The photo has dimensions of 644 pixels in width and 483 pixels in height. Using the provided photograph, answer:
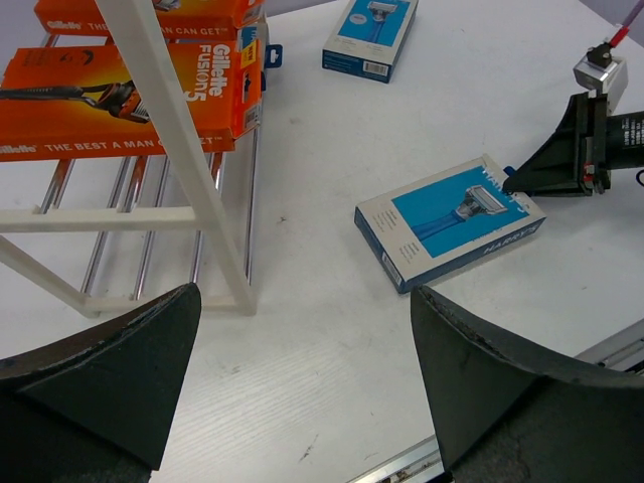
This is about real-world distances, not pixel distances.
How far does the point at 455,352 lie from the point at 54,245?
1.681ft

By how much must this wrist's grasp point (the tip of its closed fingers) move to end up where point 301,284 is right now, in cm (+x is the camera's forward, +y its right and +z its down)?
(30.1, -1.6, 2.6)

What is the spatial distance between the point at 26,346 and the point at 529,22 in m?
0.902

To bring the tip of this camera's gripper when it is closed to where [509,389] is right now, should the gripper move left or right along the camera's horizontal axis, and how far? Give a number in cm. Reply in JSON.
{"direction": "right", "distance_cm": 4.0}

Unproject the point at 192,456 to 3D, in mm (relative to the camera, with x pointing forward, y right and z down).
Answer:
(365, -118, 195)

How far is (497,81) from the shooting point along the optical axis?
0.623 meters

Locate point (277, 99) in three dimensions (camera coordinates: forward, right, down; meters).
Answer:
(0.599, -0.065, -0.223)

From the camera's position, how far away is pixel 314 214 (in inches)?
19.55

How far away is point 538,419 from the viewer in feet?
0.206

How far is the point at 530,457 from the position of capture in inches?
2.62

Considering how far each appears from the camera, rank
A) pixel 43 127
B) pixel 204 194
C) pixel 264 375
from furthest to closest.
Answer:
pixel 264 375 > pixel 43 127 > pixel 204 194

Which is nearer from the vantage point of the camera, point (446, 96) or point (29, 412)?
point (29, 412)

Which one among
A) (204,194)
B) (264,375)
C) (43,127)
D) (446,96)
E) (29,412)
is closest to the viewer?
(29,412)

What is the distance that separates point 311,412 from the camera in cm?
38.5

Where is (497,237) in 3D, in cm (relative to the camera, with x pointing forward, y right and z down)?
(44.2, 19.9, -0.9)

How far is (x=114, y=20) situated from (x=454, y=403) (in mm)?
173

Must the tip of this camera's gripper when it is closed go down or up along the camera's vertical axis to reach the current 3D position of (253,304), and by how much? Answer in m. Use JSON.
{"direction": "down", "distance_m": 0.044}

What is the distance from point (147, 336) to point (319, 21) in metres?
0.729

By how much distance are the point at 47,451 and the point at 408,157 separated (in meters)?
0.529

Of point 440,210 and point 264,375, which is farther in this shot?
point 440,210

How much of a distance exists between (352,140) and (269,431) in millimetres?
385

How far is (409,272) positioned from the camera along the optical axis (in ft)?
1.381

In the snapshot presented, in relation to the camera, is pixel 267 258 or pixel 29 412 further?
pixel 267 258

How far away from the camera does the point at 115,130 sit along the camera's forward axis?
27.3 centimetres

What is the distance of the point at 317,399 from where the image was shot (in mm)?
391

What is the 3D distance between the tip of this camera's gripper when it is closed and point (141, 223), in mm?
170

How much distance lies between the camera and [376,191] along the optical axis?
0.515 m
